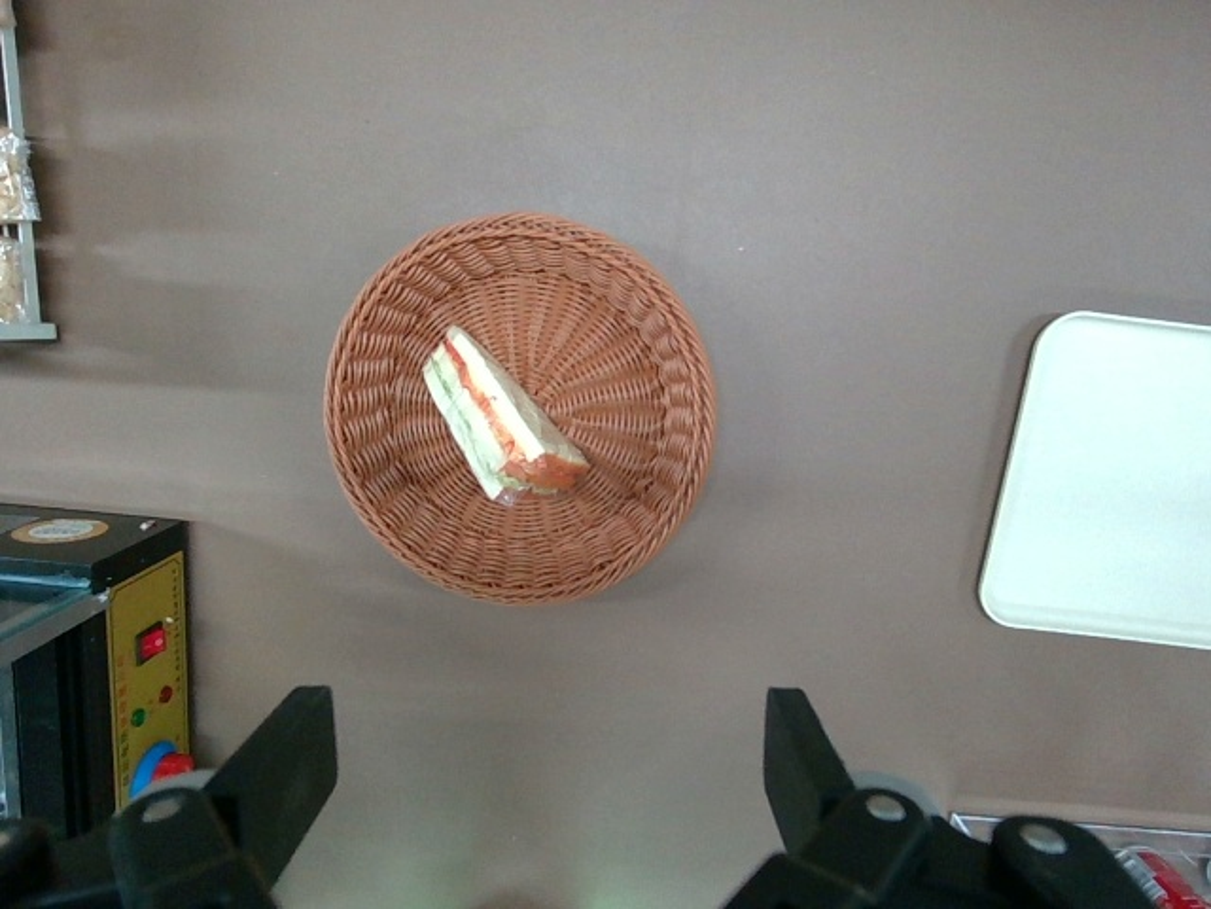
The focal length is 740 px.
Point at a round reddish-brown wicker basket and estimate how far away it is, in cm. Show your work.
Position in the image: (379, 491)
Edge pixels: (381, 269), (659, 548)
Size in the image = √((659 - 381)² + (548 - 269)²) = 394 px
Actual size ≈ 29.2 cm
Depth = focal length × actual size / size in the image = 740 × 29.2 / 394 = 54.8 cm
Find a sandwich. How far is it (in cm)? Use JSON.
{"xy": [502, 419], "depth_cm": 49.8}
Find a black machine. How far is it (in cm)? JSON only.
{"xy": [76, 625], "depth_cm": 49.7}
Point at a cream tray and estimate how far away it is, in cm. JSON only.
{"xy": [1119, 474], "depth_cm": 60.0}
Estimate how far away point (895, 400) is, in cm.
59.3
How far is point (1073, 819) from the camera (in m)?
0.666
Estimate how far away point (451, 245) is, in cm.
52.9
